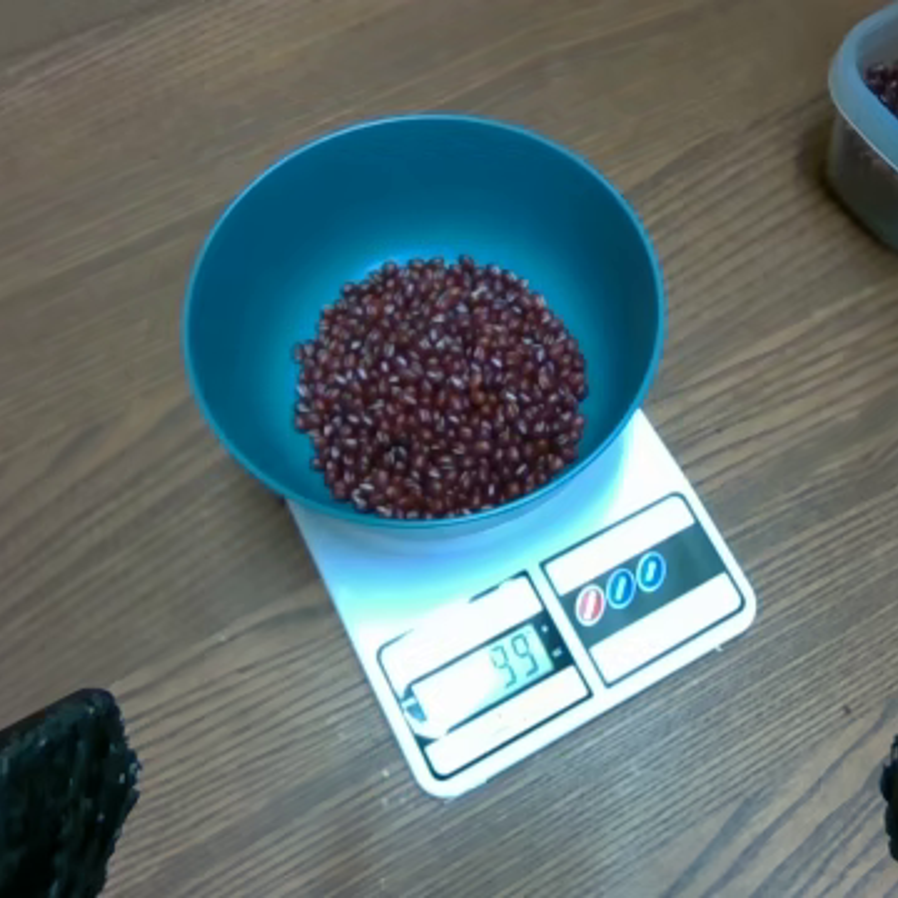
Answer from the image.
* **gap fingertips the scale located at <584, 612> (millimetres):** 236
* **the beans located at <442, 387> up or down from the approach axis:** down
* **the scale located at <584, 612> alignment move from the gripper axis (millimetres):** 24 right, 131 down
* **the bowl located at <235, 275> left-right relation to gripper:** left
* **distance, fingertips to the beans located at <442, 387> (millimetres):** 241
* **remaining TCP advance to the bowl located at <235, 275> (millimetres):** 234
